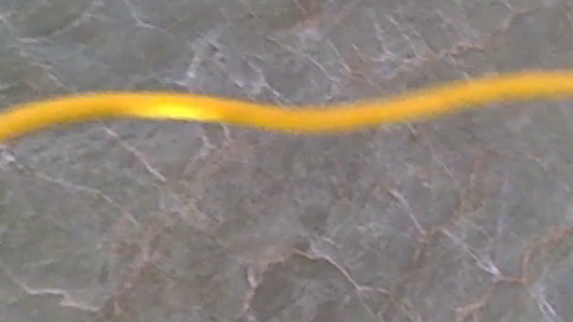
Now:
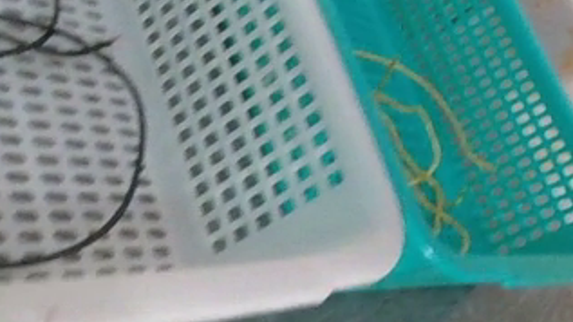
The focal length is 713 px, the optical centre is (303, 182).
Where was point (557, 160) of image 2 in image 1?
out of view
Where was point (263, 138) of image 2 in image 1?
out of view
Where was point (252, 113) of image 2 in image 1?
out of view
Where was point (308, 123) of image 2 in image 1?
out of view
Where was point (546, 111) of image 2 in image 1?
out of view
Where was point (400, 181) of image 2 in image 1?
out of view
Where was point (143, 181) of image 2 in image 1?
out of view
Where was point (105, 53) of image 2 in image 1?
out of view
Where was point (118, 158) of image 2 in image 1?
out of view
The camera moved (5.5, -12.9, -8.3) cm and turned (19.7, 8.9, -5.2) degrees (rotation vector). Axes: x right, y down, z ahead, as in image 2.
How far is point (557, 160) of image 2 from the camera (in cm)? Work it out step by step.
Same point in image 1: out of view, so can't triangulate
Depth by eye ≈ 51.8 cm
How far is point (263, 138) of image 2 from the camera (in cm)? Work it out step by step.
Same point in image 1: out of view, so can't triangulate
Depth by eye ≈ 33.9 cm
